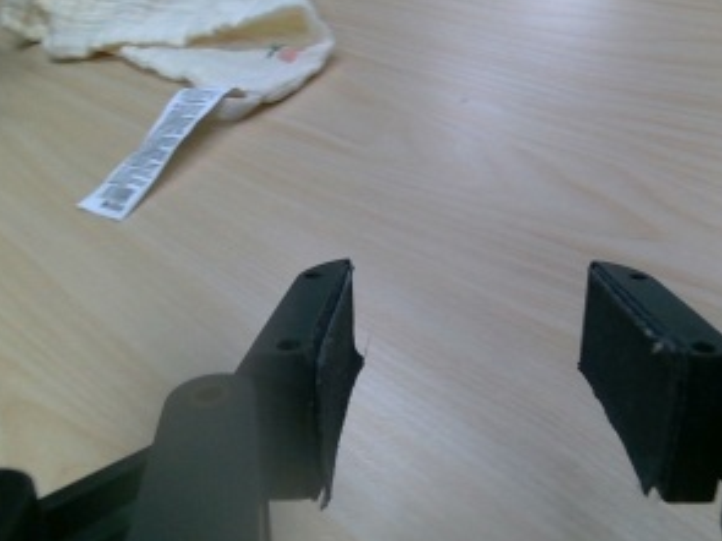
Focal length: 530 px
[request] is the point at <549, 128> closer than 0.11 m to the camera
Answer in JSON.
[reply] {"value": false}
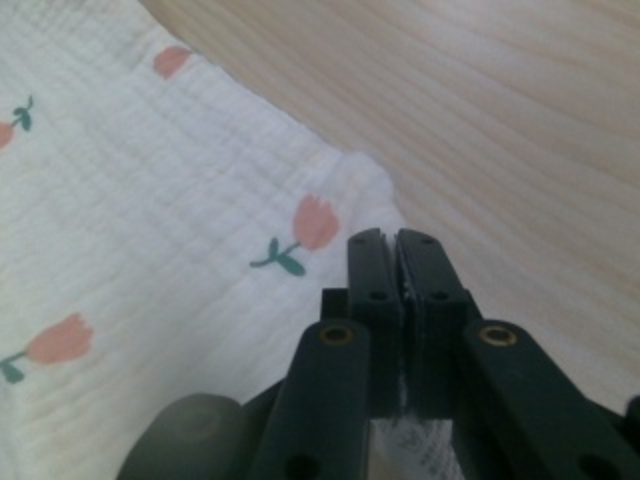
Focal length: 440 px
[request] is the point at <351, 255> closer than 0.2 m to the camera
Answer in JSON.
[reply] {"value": true}
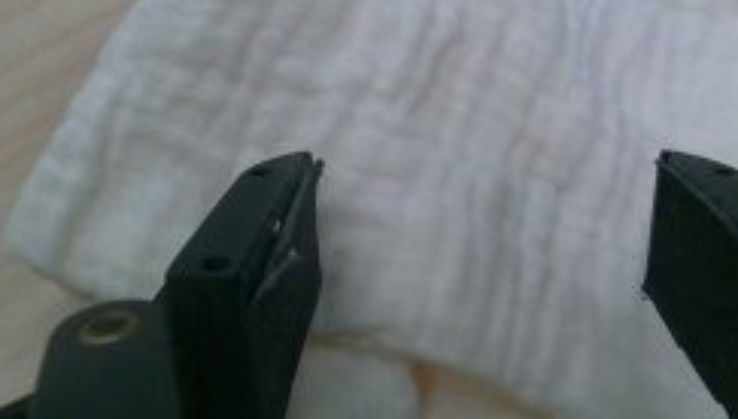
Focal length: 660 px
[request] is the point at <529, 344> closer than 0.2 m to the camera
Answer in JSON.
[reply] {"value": true}
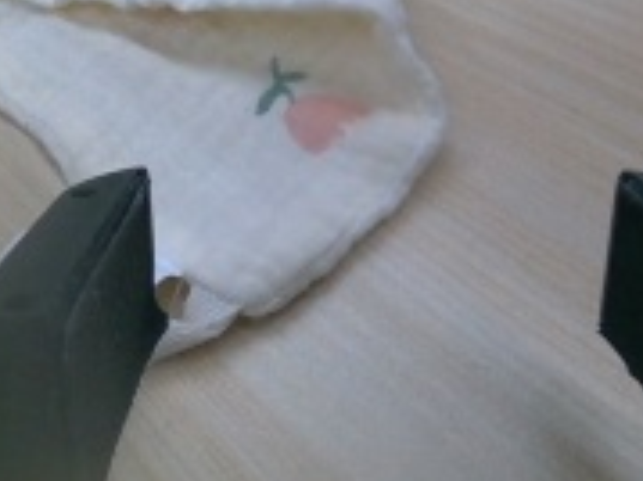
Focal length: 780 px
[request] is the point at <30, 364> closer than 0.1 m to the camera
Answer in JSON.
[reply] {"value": true}
